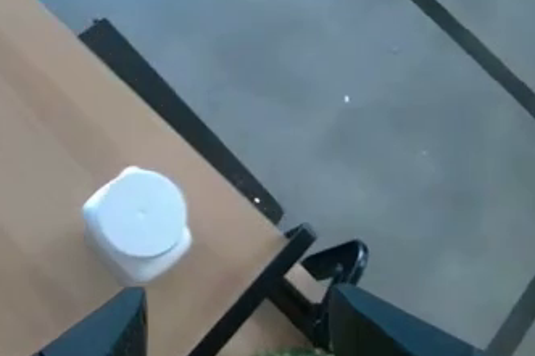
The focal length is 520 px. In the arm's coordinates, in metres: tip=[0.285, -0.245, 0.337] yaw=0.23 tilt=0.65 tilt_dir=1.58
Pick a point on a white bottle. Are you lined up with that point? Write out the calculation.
White bottle: pixel (134, 210)
Spot straight below the gripper: (157, 342)
Offset right in the picture ≈ -0.019 m
Offset up in the picture ≈ 0.052 m
Picture right, in the arm's axes = (cos(yaw), sin(yaw)) = (cos(0.23), sin(0.23)) = (0.974, 0.228)
Picture up, in the arm's axes = (-sin(yaw), cos(yaw)) = (-0.228, 0.974)
Move = offset right × picture right + offset up × picture up = -0.019 × (0.974, 0.228) + 0.052 × (-0.228, 0.974) = (-0.030, 0.046) m
Target = tip + move = (0.285, -0.245) + (-0.030, 0.046) = (0.255, -0.199) m
Length of the move = √((-0.030)² + 0.046²) = 0.055 m
Lined up (within 0.02 m)? 0.055 ≥ 0.02, so no
